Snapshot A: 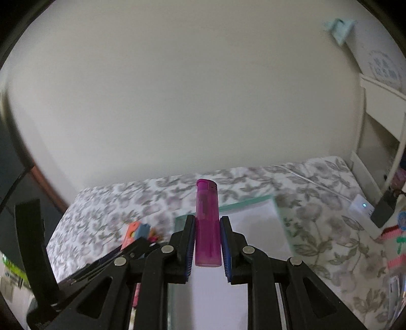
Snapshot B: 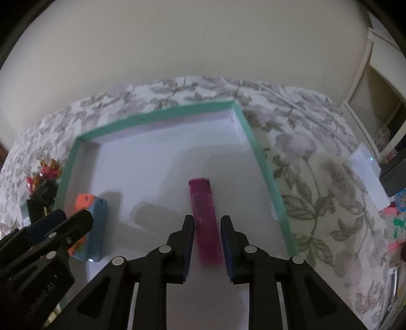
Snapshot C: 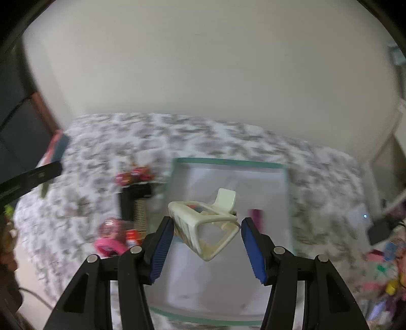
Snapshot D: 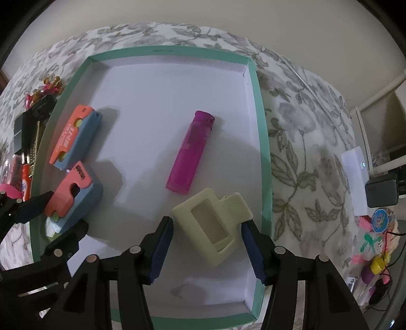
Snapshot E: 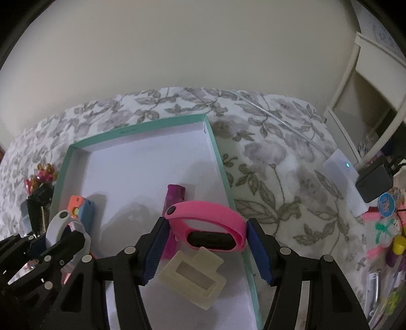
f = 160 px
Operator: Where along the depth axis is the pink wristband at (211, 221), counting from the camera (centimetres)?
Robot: Around 9.8 cm.
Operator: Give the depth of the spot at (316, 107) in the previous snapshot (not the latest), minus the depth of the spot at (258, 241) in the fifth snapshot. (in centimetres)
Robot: 10.8 cm.
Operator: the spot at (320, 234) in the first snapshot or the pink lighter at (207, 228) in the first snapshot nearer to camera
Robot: The pink lighter at (207, 228) in the first snapshot.
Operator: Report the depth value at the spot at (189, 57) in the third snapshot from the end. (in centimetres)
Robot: Around 32.1 cm.
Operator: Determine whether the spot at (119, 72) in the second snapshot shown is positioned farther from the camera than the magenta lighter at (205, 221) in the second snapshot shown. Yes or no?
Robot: Yes.
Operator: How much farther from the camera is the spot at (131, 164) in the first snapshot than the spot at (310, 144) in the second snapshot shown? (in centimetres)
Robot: 38.5 cm.
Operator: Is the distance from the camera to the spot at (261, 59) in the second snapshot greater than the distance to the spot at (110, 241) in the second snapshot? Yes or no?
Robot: Yes.
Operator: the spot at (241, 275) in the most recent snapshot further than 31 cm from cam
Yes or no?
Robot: No.
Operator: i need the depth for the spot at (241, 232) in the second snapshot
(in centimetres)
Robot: Around 13.1 cm.
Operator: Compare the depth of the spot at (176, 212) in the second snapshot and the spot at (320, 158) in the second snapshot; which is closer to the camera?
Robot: The spot at (176, 212) in the second snapshot.
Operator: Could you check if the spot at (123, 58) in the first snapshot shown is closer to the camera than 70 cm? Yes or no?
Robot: Yes.
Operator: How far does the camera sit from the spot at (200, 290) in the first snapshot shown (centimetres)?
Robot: Around 23.7 cm.
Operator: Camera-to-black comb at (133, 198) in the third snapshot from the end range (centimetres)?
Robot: Around 27.7 cm.
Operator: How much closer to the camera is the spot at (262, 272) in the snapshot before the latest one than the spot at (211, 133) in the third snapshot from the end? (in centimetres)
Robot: 32.8 cm.
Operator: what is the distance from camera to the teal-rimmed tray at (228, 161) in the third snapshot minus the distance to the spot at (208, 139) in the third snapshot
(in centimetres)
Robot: Around -7.3 cm.
